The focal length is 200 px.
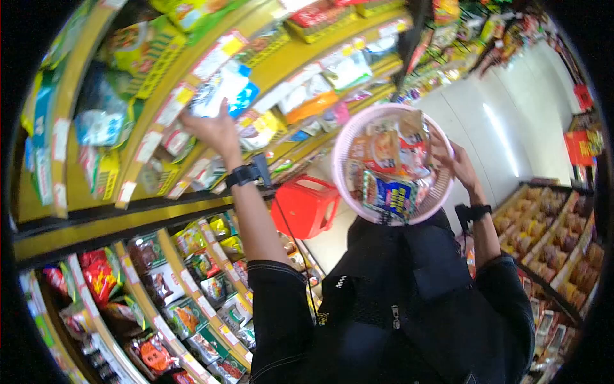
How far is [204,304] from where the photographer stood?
560 mm

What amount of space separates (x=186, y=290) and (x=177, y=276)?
60mm

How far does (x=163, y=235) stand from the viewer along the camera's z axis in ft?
1.941

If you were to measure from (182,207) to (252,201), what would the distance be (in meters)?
0.808

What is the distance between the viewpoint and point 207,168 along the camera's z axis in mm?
659

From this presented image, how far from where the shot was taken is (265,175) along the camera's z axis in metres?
0.409

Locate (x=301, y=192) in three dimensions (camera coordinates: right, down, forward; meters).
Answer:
(-0.036, -0.036, 1.036)

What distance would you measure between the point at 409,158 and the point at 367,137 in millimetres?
135

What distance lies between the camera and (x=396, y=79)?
64.2 cm

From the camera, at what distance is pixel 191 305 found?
1.725 ft

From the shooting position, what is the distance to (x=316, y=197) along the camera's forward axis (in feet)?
3.376

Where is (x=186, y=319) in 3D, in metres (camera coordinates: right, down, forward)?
(-0.431, 0.422, 0.499)

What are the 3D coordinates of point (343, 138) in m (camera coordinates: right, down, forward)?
(0.091, -0.161, 0.498)

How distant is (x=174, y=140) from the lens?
16.06 inches

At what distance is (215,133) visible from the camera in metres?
0.345

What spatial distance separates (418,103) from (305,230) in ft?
3.707
